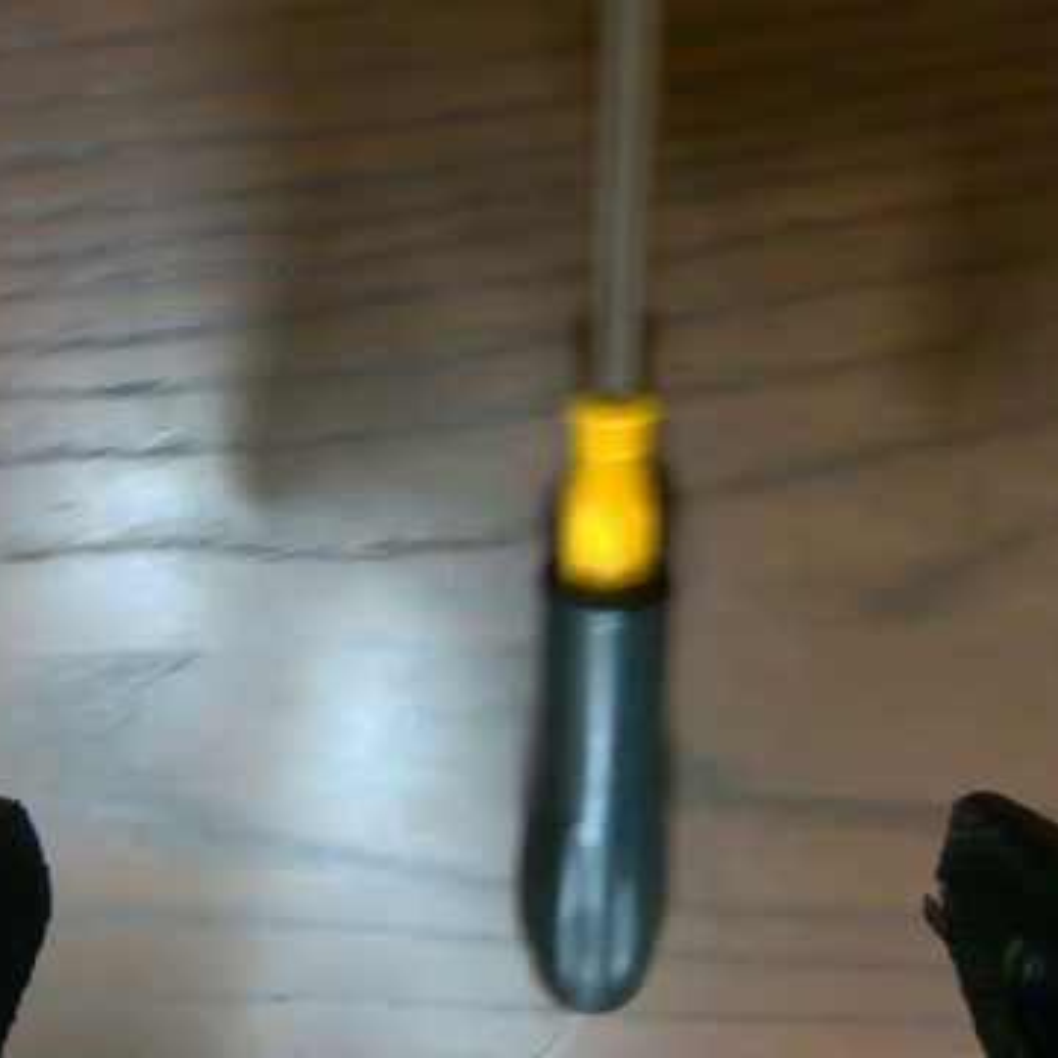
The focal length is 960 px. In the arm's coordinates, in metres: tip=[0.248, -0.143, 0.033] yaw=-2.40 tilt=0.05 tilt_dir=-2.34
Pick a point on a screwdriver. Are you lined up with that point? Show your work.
Screwdriver: pixel (595, 806)
Where the gripper would land: (459, 628)
Gap right in the picture: about 0.019 m
Gap up in the picture: about -0.020 m
Picture right, in the arm's axes = (cos(yaw), sin(yaw)) = (cos(-2.40), sin(-2.40)) = (-0.737, -0.675)
Picture up, in the arm's axes = (-sin(yaw), cos(yaw)) = (0.675, -0.737)
Move = gap right * picture right + gap up * picture up = 0.019 * (-0.737, -0.675) + (-0.020) * (0.675, -0.737) = (-0.028, 0.002) m
Goal = tip + move = (0.248, -0.143) + (-0.028, 0.002) = (0.220, -0.141) m
Length of the move = sqrt((-0.028)^2 + 0.002^2) = 0.028 m
Lined up (within 0.02 m)? 0.028 >= 0.02, so no
